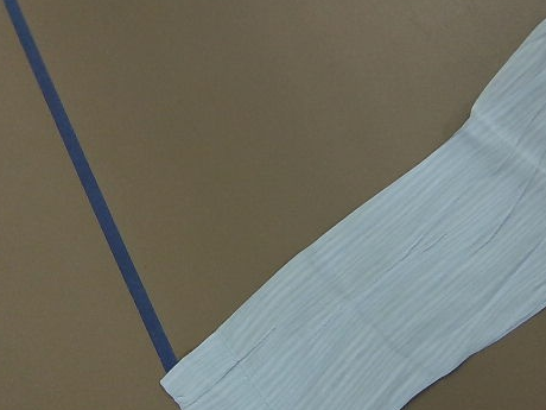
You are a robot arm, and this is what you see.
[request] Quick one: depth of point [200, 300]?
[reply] That's 378 mm.
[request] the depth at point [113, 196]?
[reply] Close to 402 mm.
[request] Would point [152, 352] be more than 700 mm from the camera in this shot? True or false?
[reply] false
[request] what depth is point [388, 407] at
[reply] 348 mm, roughly.
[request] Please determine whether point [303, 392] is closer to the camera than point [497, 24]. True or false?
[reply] true
